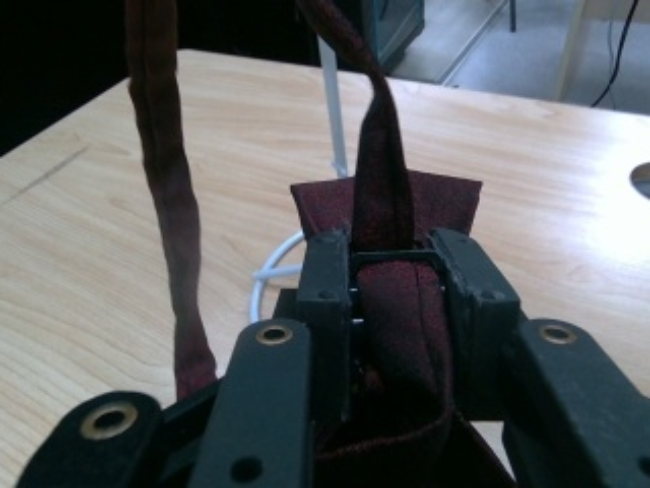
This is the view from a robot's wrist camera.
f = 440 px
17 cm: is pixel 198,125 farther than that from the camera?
yes

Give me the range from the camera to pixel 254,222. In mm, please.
approx. 322 mm

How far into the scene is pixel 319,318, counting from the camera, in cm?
approx. 7.7 cm

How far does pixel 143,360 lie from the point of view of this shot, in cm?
approx. 25.7 cm

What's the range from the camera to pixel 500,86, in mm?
approx. 1616 mm

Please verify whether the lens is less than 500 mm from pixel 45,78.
no

